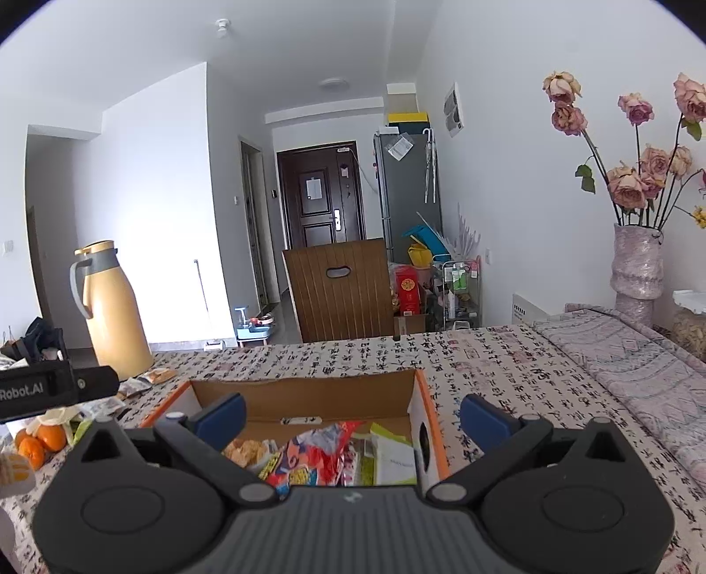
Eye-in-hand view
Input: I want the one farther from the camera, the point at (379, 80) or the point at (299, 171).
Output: The point at (299, 171).
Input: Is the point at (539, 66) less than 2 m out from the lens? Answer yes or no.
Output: Yes.
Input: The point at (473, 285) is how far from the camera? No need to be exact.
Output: 2.1 m.
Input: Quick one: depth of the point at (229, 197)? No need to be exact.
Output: 2.9 m.
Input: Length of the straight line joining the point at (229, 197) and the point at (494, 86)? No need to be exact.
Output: 2.6 m.
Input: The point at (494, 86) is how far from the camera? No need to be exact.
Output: 1.2 m.
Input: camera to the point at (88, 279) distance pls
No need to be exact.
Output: 0.5 m.
